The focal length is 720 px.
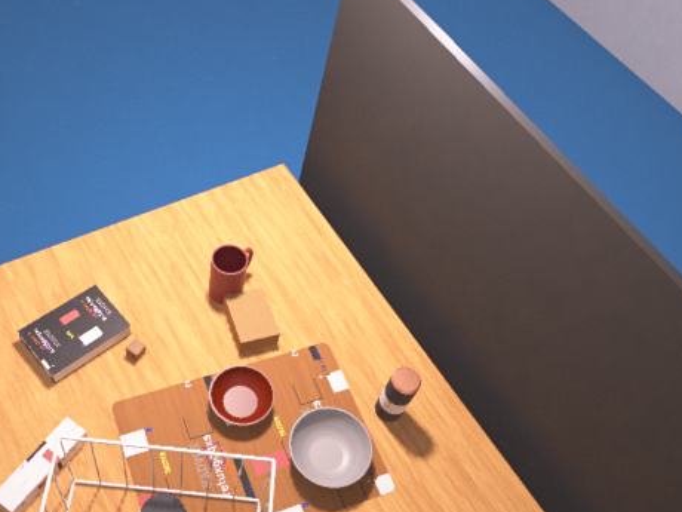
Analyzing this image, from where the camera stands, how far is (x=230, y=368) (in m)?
1.334

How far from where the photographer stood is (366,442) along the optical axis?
1.299 m

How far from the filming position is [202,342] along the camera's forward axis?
4.571ft

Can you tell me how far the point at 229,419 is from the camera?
1.291 metres

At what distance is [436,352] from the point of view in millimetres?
1578

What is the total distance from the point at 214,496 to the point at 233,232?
0.583 m

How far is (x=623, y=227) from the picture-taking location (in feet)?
3.494

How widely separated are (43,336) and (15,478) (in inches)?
10.75

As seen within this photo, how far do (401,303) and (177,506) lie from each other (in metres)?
0.729

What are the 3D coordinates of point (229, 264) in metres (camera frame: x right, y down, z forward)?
(-0.227, 0.018, 1.457)

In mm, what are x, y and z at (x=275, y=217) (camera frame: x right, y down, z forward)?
(-148, -85, 1612)

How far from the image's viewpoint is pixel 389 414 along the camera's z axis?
134.5 cm

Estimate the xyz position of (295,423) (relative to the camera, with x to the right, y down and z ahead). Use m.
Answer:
(-0.081, 0.301, 1.283)

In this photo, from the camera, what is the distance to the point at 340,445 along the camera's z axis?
1.321 m

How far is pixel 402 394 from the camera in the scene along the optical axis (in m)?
1.274
